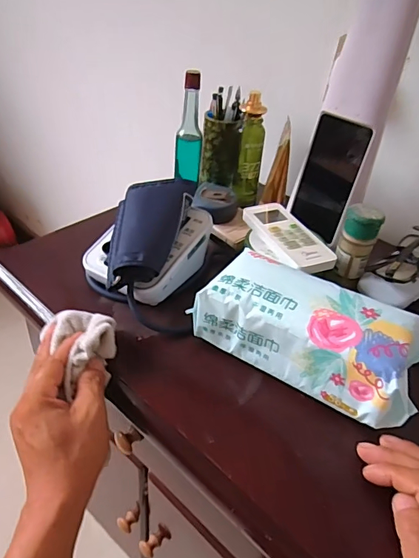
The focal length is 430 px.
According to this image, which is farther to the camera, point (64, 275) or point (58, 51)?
point (58, 51)

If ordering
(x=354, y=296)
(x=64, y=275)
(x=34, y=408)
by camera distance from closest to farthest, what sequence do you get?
(x=34, y=408), (x=354, y=296), (x=64, y=275)

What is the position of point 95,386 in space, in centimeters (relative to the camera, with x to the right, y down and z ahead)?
(-10.2, 9.6, 38.6)

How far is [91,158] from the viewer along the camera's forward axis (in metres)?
1.176

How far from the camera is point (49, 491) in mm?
329

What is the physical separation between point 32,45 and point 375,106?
39.24 inches

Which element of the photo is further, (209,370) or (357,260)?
(357,260)

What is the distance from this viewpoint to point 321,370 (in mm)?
379

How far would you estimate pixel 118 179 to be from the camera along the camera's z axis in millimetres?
1137

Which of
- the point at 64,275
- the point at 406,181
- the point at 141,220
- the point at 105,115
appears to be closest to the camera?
the point at 141,220

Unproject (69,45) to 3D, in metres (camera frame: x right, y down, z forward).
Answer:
(-0.343, -0.571, 1.057)

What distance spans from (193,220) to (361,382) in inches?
10.25

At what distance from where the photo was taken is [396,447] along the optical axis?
0.363 metres

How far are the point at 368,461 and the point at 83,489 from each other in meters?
0.230

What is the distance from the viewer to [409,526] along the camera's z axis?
0.301m

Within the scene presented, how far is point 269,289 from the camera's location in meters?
0.403

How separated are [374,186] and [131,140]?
637mm

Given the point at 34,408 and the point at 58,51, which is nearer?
the point at 34,408

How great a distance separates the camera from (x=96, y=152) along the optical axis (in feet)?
3.766

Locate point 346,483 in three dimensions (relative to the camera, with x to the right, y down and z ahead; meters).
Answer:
(0.110, 0.165, 0.347)

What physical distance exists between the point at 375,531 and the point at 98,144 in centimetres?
105.3

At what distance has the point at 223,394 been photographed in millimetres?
407

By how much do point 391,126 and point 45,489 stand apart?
1.891 ft
